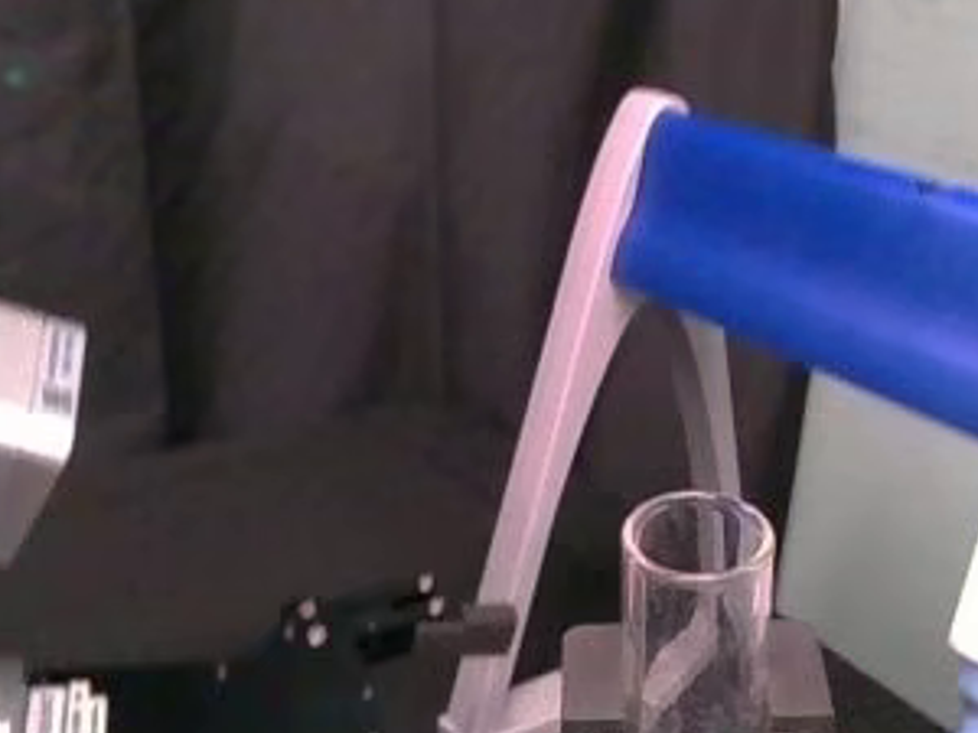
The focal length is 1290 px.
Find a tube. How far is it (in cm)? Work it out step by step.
Location: (699, 552)
Opposite edges: (627, 708), (767, 708)
Size in the image = 767 - 627 = 140 px
Physical size ≈ 1.5 cm
Depth = focal length * physical size / size in the image = 1290 * 1.5 / 140 = 13.8 cm
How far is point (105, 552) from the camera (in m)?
0.696
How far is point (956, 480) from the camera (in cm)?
97.0
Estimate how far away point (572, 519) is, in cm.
74.6
